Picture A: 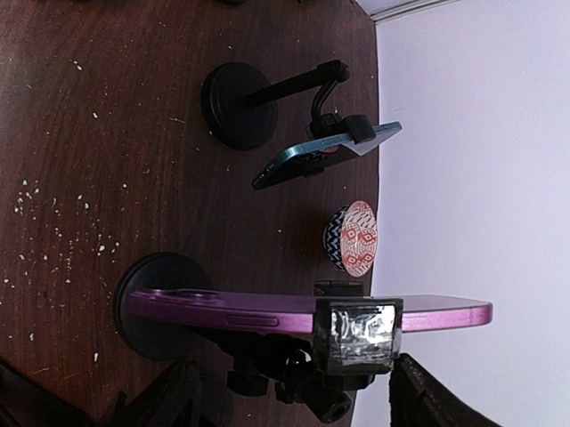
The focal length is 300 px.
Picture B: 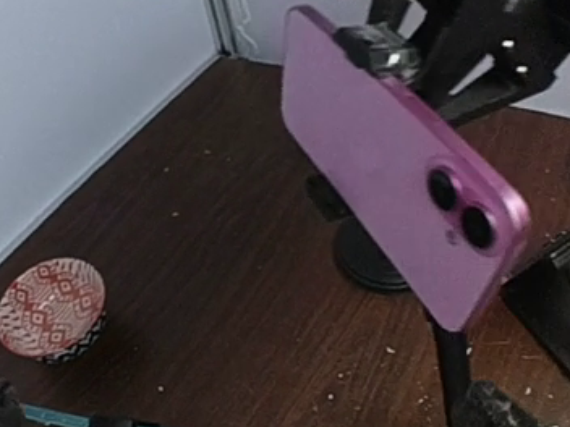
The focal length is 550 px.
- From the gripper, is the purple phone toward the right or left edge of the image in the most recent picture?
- Right
